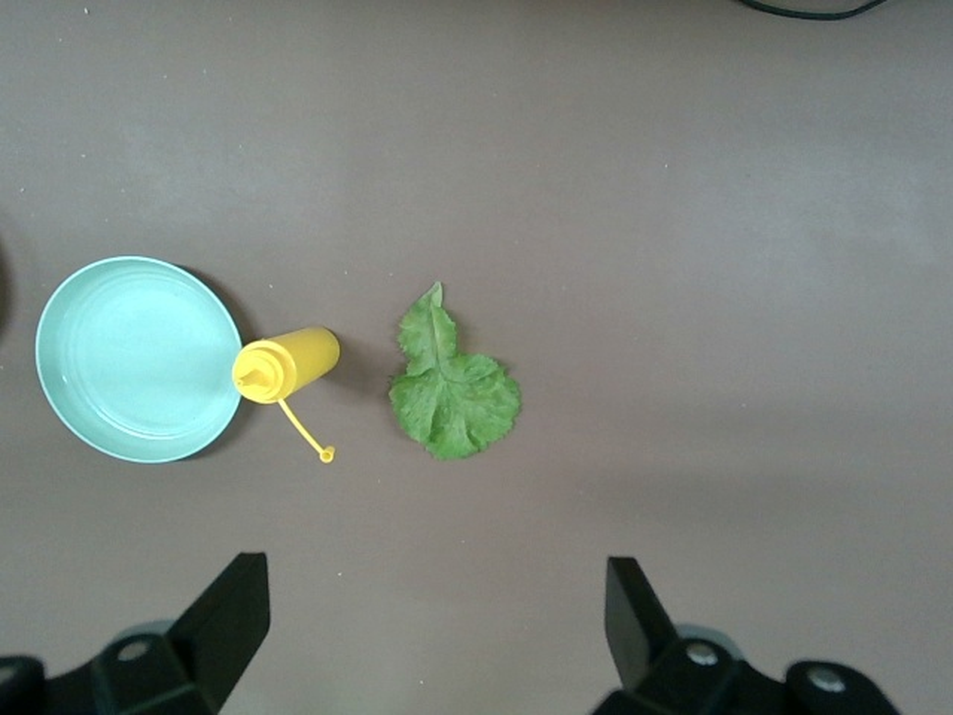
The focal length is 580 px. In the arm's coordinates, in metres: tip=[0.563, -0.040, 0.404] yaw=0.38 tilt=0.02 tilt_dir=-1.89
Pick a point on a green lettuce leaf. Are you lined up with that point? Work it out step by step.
Green lettuce leaf: pixel (451, 391)
Going straight down, the gripper lands at: (470, 368)
Offset right in the image ≈ -0.018 m
Offset up in the image ≈ -0.022 m
Image right, in the arm's axes = (cos(yaw), sin(yaw)) = (cos(0.38), sin(0.38)) = (0.929, 0.371)
Image up, in the arm's axes = (-sin(yaw), cos(yaw)) = (-0.371, 0.929)
Move = offset right × image right + offset up × image up = -0.018 × (0.929, 0.371) + (-0.022) × (-0.371, 0.929) = (-0.009, -0.027) m
Goal = tip + move = (0.563, -0.040) + (-0.009, -0.027) = (0.554, -0.067) m
Distance to move = √((-0.009)² + (-0.027)²) = 0.028 m
Lined up (within 0.02 m)? 0.028 ≥ 0.02, so no
